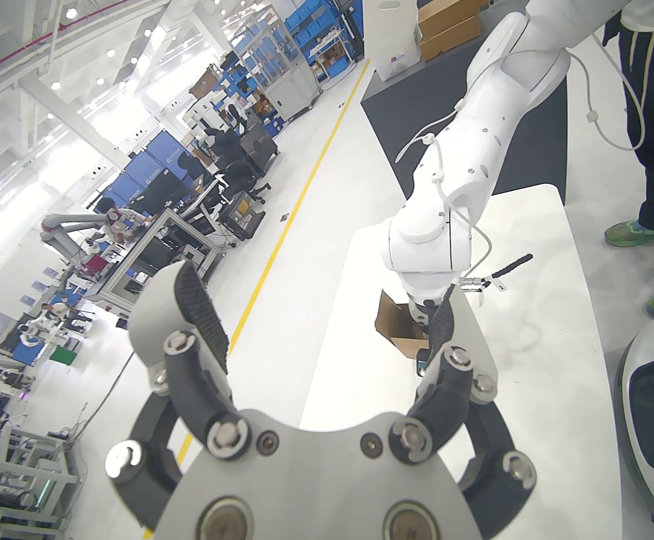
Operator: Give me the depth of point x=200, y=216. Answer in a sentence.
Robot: The photo places point x=200, y=216 at a depth of 3.19 metres.
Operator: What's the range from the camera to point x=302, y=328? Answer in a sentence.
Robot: The distance between the lens and point x=302, y=328 is 1.76 metres.
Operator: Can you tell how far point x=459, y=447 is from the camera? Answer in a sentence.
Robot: The distance from the camera to point x=459, y=447 comes out to 0.42 metres.
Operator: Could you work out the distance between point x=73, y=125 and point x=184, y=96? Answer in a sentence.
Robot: The straight-line distance between point x=73, y=125 and point x=184, y=96 is 2.84 metres.
